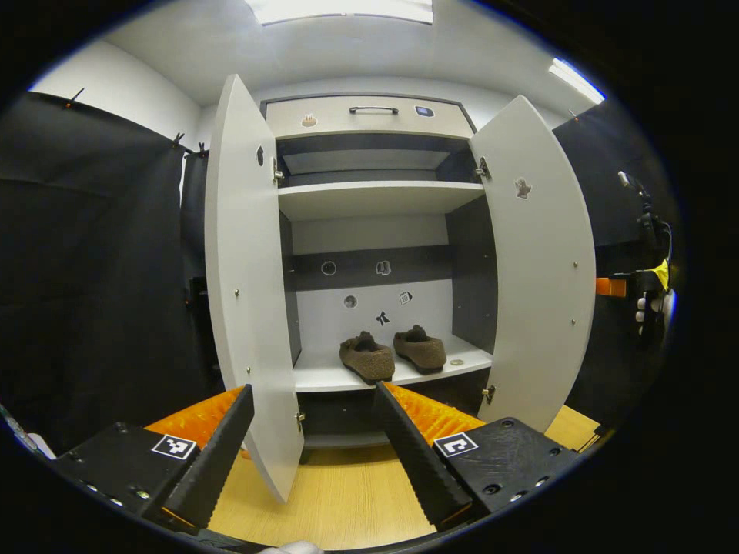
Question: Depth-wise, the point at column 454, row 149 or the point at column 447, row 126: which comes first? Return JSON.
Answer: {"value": "point at column 447, row 126"}

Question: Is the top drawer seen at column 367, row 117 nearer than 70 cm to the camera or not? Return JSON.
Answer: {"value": true}

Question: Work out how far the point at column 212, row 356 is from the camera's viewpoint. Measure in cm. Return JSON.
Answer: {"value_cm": 82.4}

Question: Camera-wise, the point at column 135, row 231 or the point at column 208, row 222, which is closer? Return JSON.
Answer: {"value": "point at column 208, row 222"}

